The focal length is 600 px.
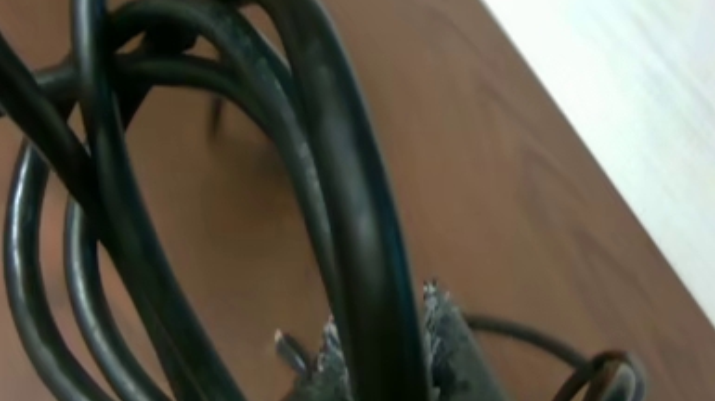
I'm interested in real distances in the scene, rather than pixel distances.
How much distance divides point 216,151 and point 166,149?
0.130ft

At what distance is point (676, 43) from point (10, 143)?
0.610 meters

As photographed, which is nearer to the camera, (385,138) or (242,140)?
(242,140)

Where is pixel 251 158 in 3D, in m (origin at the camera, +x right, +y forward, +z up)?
(-0.088, 0.511, 0.036)

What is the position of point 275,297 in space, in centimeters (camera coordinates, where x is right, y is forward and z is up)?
(-6.0, 46.0, -7.1)

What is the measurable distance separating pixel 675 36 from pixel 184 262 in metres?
0.522

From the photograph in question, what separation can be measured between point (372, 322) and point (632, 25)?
26.07 inches

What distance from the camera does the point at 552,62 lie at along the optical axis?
0.718 meters

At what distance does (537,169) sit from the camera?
65.6 cm

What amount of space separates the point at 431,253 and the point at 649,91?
31.3 cm

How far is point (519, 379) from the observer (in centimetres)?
51.1

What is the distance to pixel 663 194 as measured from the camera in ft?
2.136

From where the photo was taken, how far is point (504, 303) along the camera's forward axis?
54.5 cm

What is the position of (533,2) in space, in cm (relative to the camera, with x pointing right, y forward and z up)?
(21.9, 71.7, 24.5)

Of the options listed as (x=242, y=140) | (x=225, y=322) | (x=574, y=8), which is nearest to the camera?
(x=225, y=322)

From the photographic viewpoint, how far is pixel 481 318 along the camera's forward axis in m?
0.526

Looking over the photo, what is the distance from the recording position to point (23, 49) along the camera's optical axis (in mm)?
475

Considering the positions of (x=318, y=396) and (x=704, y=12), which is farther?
(x=704, y=12)

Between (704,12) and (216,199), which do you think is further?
(704,12)

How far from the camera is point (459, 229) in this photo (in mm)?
568

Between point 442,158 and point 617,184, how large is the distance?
239mm

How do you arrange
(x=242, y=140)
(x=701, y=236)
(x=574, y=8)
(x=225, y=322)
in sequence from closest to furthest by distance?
(x=225, y=322)
(x=242, y=140)
(x=701, y=236)
(x=574, y=8)

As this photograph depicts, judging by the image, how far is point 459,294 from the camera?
1.745ft
